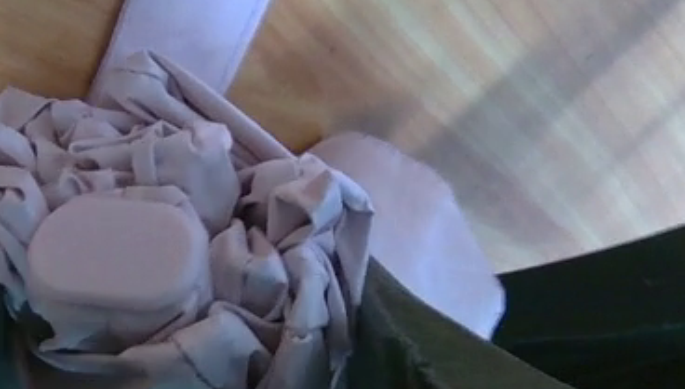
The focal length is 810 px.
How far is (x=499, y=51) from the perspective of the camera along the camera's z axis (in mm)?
205

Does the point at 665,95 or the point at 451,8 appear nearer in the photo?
the point at 451,8

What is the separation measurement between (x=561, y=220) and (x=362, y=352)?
199 mm

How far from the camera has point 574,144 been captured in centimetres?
26.3

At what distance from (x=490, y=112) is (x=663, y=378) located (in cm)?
7.7

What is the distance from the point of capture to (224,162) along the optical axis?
0.122m

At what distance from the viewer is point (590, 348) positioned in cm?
17.6

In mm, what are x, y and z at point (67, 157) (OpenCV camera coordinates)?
(-42, -6, 117)

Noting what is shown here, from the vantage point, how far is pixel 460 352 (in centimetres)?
9.6

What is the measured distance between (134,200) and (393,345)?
41mm

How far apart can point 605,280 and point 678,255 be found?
0.014m

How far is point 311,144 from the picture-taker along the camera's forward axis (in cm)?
18.6

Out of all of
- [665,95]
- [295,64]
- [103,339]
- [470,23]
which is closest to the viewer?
[103,339]

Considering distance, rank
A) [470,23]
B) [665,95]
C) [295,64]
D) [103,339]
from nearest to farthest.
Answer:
[103,339], [295,64], [470,23], [665,95]

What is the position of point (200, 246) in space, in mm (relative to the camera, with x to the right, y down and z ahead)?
(-20, 7, 111)

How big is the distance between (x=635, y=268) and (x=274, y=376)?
0.300 ft

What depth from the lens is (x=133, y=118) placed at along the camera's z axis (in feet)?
0.417

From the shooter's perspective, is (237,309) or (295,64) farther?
(295,64)

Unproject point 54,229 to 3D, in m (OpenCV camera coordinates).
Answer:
(-0.040, 0.005, 0.107)

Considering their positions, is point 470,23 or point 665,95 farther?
point 665,95

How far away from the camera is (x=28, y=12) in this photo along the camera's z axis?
11.8cm

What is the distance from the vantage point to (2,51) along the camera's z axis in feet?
0.395

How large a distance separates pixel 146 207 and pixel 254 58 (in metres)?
0.054
